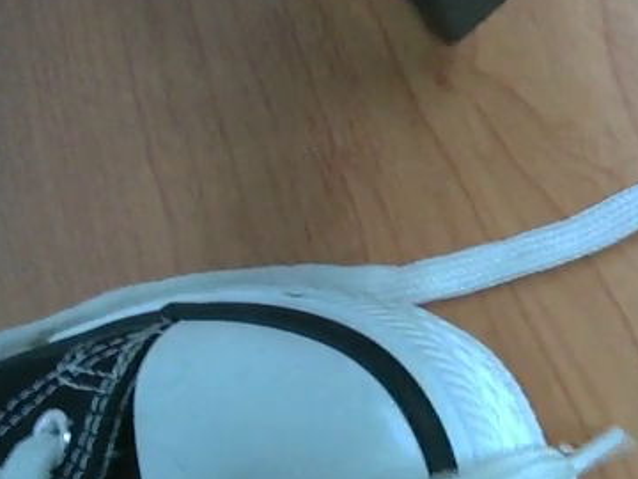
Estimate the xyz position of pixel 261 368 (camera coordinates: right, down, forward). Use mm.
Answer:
(-8, 18, 100)

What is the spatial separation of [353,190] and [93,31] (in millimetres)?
81

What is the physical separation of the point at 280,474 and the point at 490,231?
0.061 meters

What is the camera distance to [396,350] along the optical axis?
9.5cm

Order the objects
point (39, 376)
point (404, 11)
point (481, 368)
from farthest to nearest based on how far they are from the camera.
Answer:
point (404, 11) > point (39, 376) > point (481, 368)

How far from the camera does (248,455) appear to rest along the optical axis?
96mm

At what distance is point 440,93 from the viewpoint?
138mm

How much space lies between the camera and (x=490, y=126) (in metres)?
0.132

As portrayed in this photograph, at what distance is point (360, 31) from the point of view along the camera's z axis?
0.147 metres

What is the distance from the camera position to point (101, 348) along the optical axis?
116 millimetres

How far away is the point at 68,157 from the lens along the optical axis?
0.172 metres

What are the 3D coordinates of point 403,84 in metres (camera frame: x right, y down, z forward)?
(0.017, -0.031, 0.141)

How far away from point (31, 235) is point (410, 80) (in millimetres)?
98

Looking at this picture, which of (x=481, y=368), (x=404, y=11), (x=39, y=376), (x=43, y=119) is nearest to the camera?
(x=481, y=368)

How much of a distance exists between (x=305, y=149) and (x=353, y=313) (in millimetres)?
55

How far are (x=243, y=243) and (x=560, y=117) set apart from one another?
0.069 metres

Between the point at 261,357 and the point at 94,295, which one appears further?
the point at 94,295

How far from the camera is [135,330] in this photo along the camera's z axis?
0.376ft

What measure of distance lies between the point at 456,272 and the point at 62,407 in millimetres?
72

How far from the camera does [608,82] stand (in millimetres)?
125

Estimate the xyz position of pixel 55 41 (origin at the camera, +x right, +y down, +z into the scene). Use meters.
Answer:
(-0.064, -0.048, 0.181)

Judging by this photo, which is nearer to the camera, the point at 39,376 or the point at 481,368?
the point at 481,368
